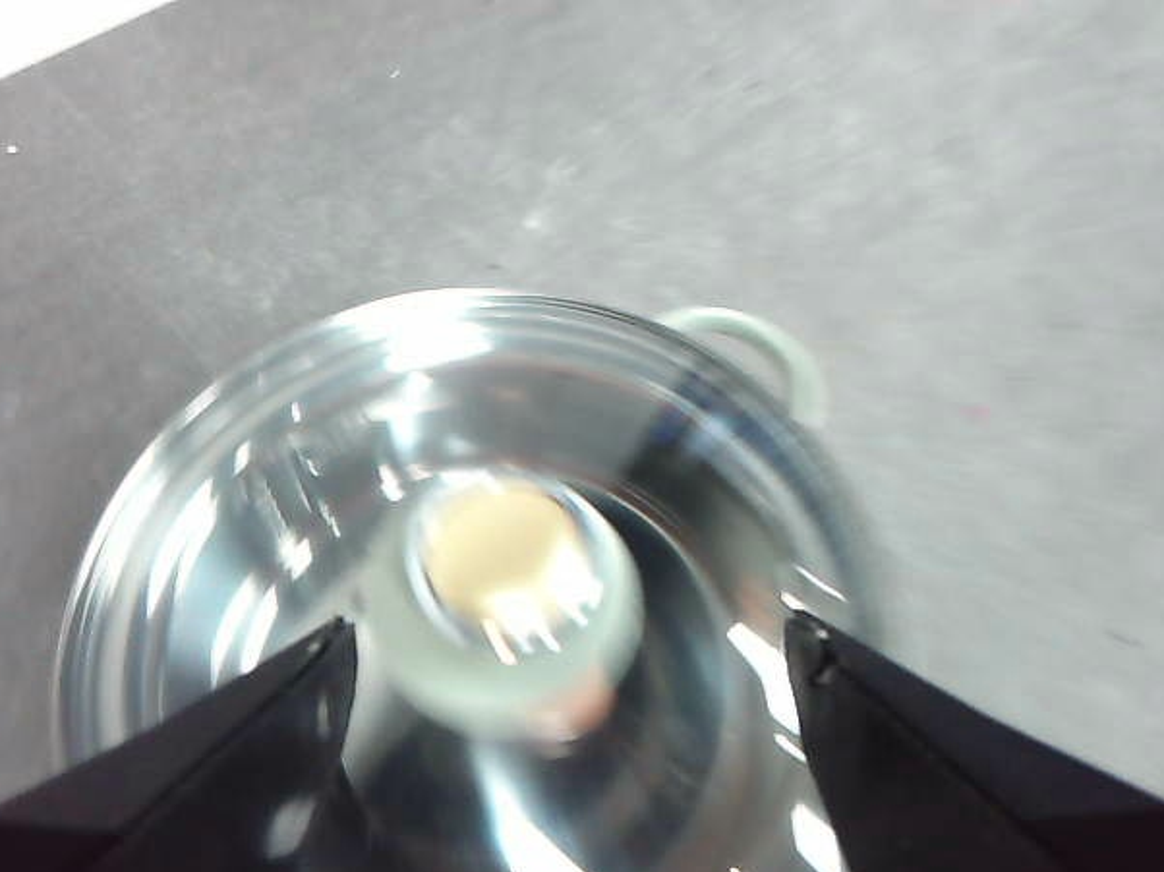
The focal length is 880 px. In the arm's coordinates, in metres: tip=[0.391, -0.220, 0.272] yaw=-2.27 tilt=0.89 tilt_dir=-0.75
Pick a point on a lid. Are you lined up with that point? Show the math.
Lid: at (563, 521)
Spot straight below the gripper: (535, 857)
Offset right in the picture ≈ 0.003 m
Offset up in the picture ≈ 0.054 m
Picture right, in the arm's axes = (cos(yaw), sin(yaw)) = (cos(-2.27), sin(-2.27)) = (-0.644, -0.765)
Picture up, in the arm's axes = (-sin(yaw), cos(yaw)) = (0.765, -0.644)
Move = offset right × picture right + offset up × picture up = 0.003 × (-0.644, -0.765) + 0.054 × (0.765, -0.644) = (0.039, -0.037) m
Goal = tip + move = (0.391, -0.220) + (0.039, -0.037) = (0.430, -0.257) m
Distance to move = √(0.039² + (-0.037)²) = 0.054 m
Lined up (within 0.02 m)? 0.054 ≥ 0.02, so no
